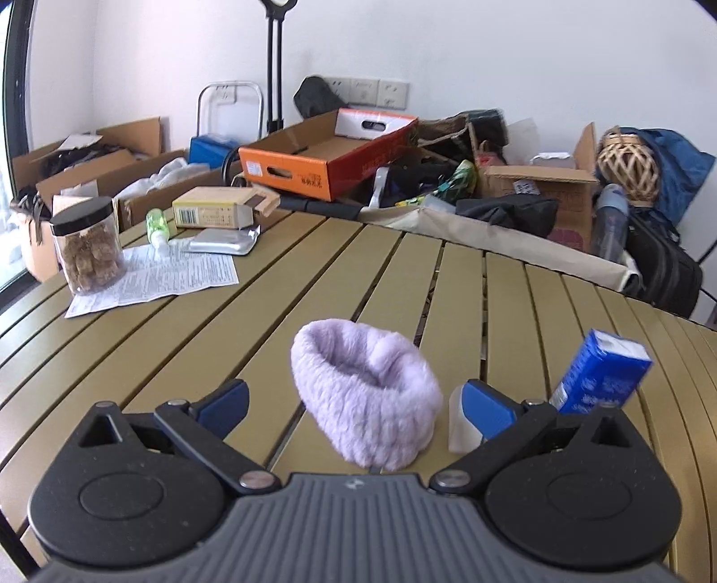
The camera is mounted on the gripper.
| the foil pack at [222, 242] depth estimate | 38.8 centimeters |
| further back: the green bottle at [157, 227] or the blue carton at [598, 379] | the green bottle |
| camera depth of the slatted table at [224, 323] | 28.1 centimeters |
| the yellow box at [215, 211] camera depth | 42.5 centimeters |
| point [395, 400] depth estimate | 16.1 centimeters |
| point [143, 133] depth from viewpoint | 108.7 centimeters |
| point [254, 471] to the yellow box at [215, 211] dist | 43.3 centimeters |
